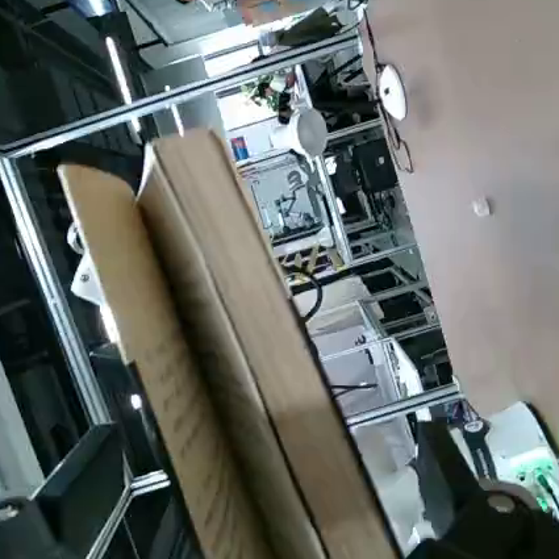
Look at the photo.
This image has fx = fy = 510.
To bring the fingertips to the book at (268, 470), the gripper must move 0.00 m to the left, 0.00 m down and 0.02 m back.
